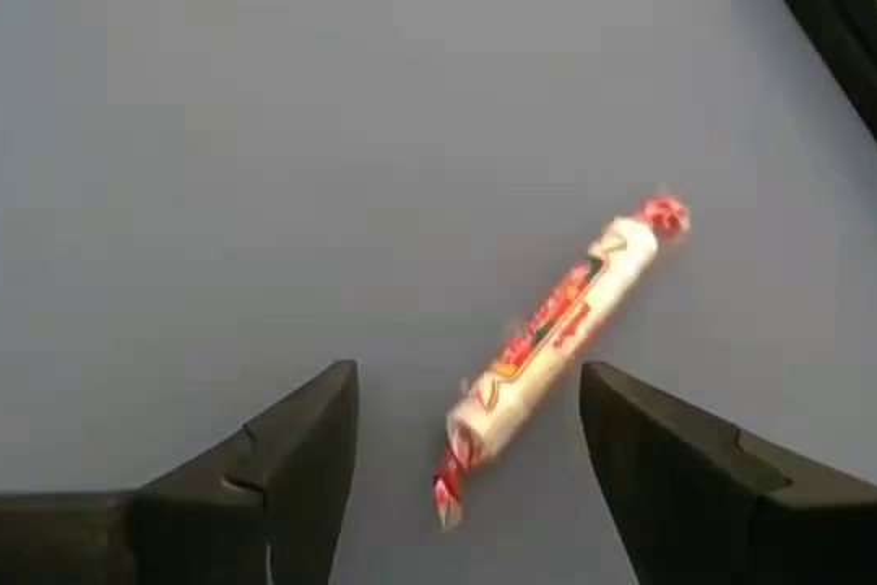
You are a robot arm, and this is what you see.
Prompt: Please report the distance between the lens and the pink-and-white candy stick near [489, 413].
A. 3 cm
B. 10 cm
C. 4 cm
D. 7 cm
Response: B

